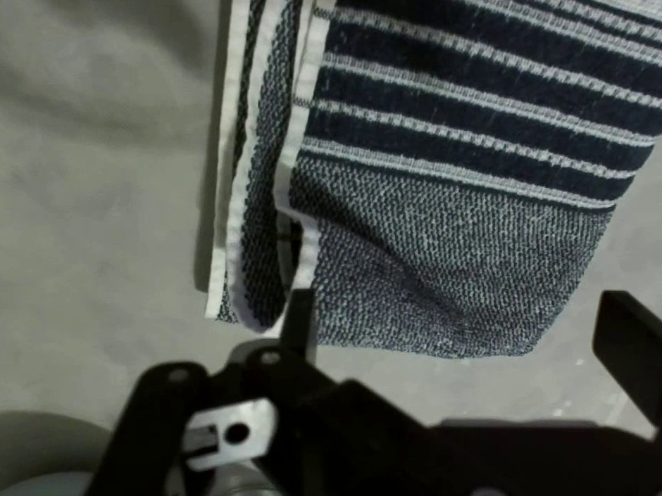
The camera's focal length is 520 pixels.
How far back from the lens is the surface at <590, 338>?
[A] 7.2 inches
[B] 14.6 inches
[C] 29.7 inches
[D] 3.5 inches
B
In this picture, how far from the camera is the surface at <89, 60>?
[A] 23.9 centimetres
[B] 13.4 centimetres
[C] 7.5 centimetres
A
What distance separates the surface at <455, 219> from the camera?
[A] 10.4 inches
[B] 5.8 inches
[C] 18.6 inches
A
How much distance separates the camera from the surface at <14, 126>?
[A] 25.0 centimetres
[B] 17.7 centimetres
A
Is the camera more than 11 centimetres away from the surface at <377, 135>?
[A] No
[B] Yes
B
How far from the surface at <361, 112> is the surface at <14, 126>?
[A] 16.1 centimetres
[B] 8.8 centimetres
A
